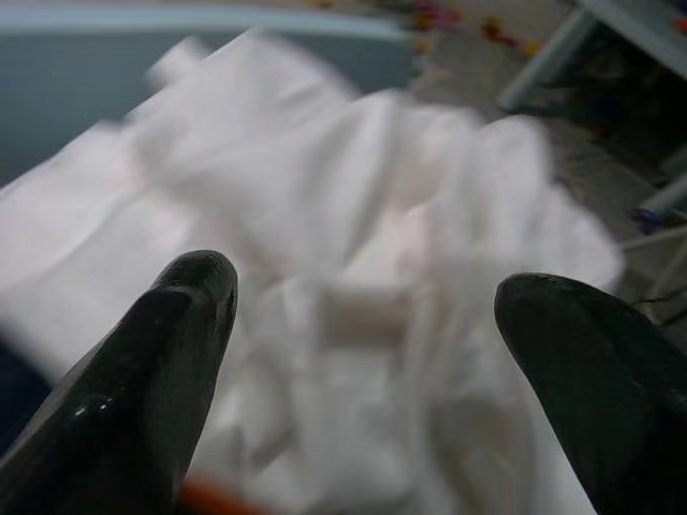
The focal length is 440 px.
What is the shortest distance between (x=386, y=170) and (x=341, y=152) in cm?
1.7

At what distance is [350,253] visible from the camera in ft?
0.436

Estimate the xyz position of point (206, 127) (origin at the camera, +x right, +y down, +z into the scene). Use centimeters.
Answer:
(-5.1, -4.7, 15.7)

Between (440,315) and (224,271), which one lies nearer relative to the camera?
(224,271)

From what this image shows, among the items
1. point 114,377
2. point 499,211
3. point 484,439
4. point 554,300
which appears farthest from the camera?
point 499,211

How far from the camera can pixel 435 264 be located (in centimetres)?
13.2

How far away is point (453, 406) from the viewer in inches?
4.73

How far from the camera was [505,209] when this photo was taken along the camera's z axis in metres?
0.150

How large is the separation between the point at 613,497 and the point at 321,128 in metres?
0.129

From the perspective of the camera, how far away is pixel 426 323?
127mm

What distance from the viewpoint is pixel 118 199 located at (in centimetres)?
16.1

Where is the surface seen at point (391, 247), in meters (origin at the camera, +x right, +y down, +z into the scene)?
(0.013, -0.003, 0.136)

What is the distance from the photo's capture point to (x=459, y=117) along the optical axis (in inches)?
6.69

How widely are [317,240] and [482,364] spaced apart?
5.9 cm

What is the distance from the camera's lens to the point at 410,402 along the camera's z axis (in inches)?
4.75

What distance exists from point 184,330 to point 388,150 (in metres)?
0.105

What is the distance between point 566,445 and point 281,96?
15.0 cm

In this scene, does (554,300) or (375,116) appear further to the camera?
(375,116)

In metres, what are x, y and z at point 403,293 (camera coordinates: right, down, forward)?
(0.016, 0.011, 0.128)

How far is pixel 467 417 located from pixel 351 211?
0.068 metres

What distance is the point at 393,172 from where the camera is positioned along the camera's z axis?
15.3cm

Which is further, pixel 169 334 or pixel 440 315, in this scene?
pixel 440 315

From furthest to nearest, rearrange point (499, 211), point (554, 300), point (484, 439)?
point (499, 211), point (484, 439), point (554, 300)
